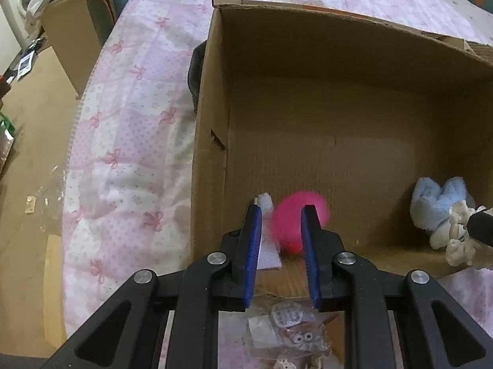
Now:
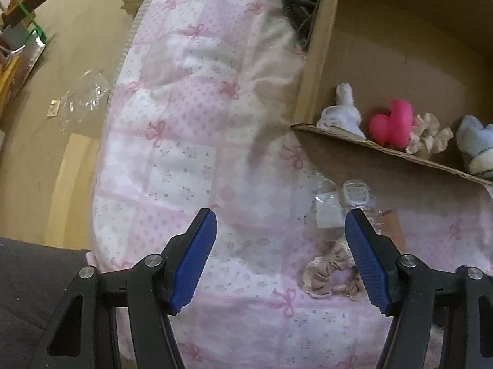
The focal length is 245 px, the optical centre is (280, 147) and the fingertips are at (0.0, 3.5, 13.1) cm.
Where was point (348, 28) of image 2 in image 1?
[258, 126]
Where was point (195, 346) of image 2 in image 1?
out of view
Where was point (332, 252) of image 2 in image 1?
out of view
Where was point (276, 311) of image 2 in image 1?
out of view
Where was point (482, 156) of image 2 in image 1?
[442, 228]
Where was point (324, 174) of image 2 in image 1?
[252, 301]
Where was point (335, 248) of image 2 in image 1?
[274, 366]
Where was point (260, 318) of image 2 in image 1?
out of view
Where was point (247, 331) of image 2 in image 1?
out of view
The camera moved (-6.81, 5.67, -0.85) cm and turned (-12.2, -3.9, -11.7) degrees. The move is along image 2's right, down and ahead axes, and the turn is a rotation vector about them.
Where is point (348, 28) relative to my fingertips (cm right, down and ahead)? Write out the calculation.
Match in image 1: (258, 126)
Lens distortion: too large to triangulate
Estimated depth ≈ 23.6 cm
Right of the camera ≈ 7.3 cm
Down from the camera ≈ -13.0 cm
From the fingertips = (right, down, depth) - fingertips = (7.3, -13.0, 23.6) - (0.0, 3.5, 13.1) = (7.3, -16.5, 10.5) cm
Between the fingers? no
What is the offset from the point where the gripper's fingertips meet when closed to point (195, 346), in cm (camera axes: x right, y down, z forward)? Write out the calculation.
Match in image 1: out of view, so can't triangulate
Estimated depth ≈ 13.6 cm
Right of the camera ≈ -6.7 cm
Down from the camera ≈ 15.7 cm
From the fingertips = (right, down, depth) - fingertips = (-6.7, 15.7, 13.6) - (0.0, 3.5, 13.1) = (-6.7, 12.2, 0.5) cm
Between the fingers? no
